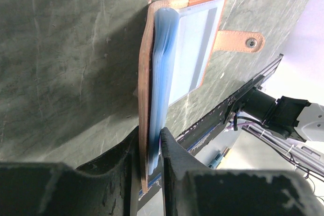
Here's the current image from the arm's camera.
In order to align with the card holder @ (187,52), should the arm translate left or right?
Right
